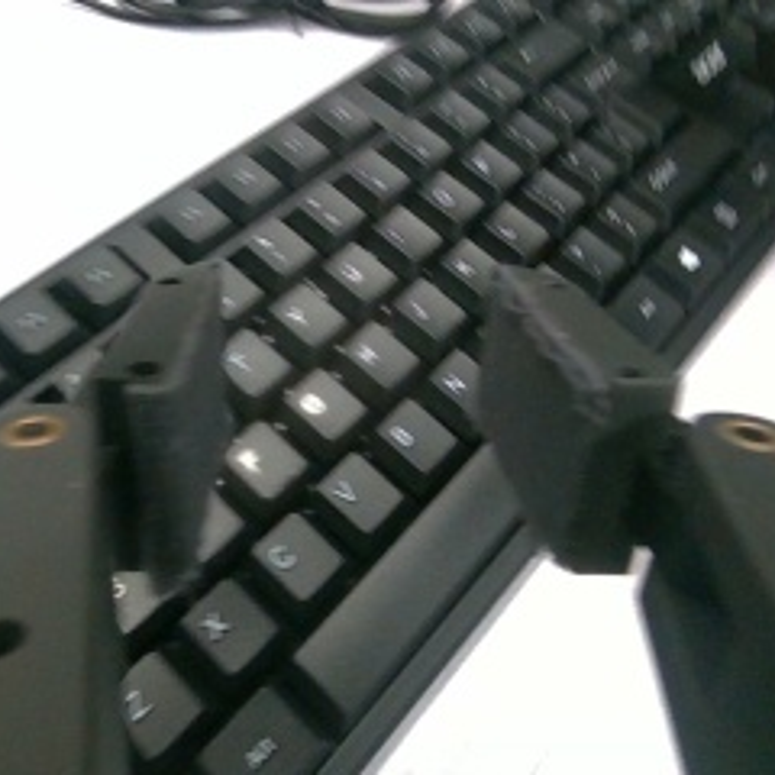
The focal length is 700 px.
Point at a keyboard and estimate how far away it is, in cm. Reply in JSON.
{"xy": [560, 137], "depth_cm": 20.7}
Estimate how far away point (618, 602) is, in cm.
15.9
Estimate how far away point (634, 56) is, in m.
0.23
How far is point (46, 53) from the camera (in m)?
0.23
